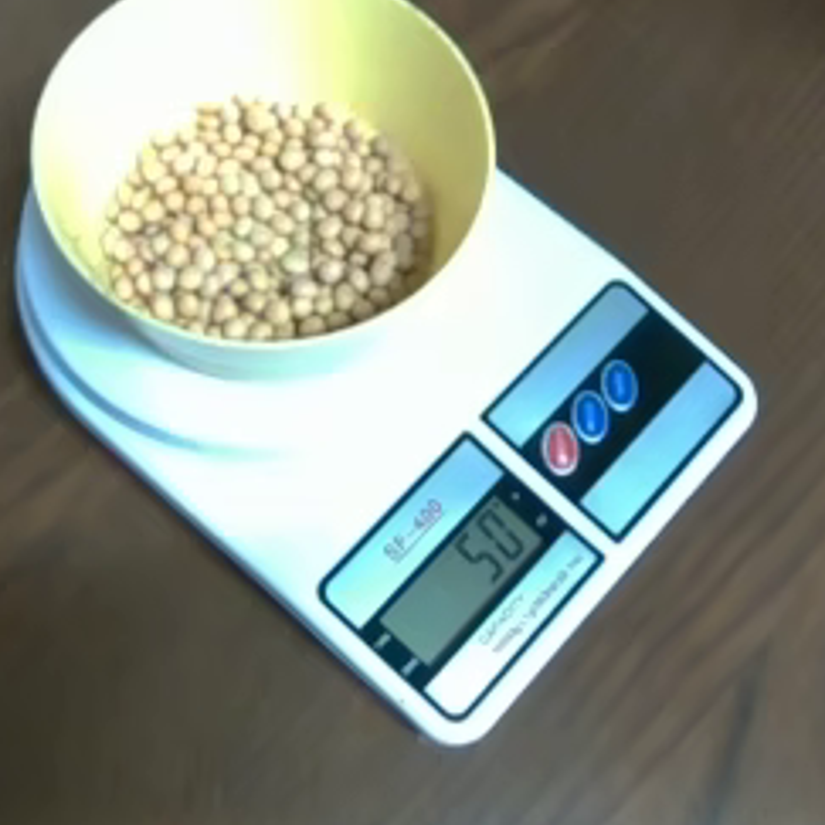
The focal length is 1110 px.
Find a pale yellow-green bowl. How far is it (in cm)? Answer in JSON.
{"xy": [276, 28], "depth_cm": 31.5}
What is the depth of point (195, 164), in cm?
32.1
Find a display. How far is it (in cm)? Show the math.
Location: (473, 572)
Endpoints: (403, 645), (519, 521)
Size in pixels = √((519 − 403)² + (645 − 521)²) = 170 px
Real size ≈ 5.0 cm
Distance from the camera = focal length × real size ÷ size in pixels = 1110 × 5.0 ÷ 170 = 32.6 cm
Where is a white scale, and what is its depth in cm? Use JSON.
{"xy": [436, 487], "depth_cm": 32.0}
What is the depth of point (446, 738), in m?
0.302
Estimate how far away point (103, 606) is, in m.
0.326
